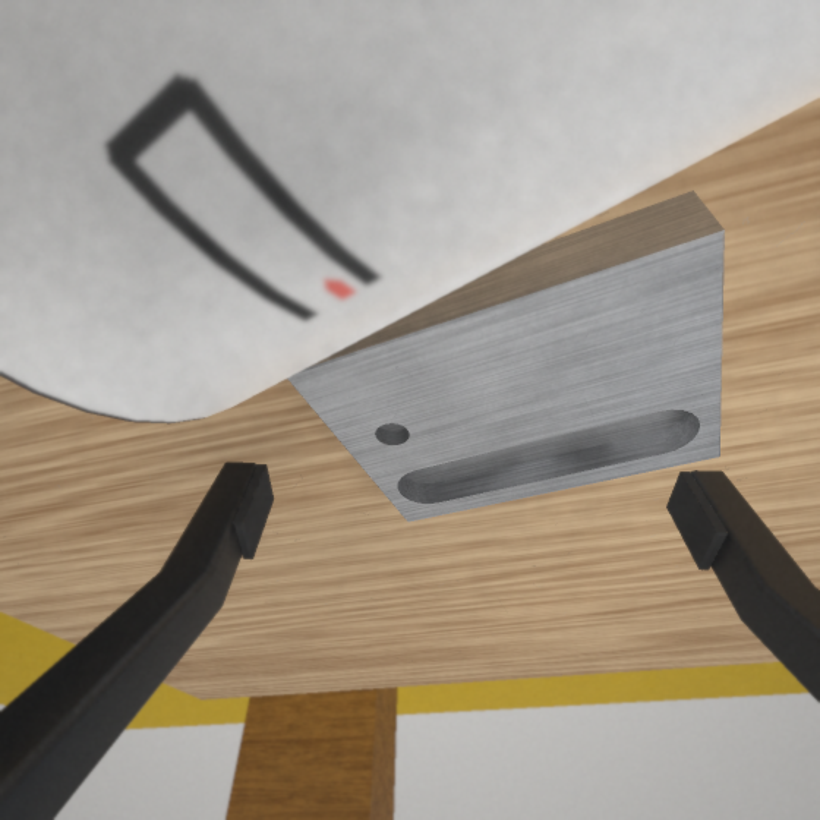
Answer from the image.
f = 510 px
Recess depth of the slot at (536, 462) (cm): 0.8 centimetres
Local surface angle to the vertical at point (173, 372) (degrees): 66 deg
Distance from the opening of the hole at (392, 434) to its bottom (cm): 0.5 centimetres
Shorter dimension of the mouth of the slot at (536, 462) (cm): 1.9 centimetres
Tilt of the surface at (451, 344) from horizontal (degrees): 0 deg
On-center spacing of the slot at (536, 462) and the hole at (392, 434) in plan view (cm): 4.3 centimetres
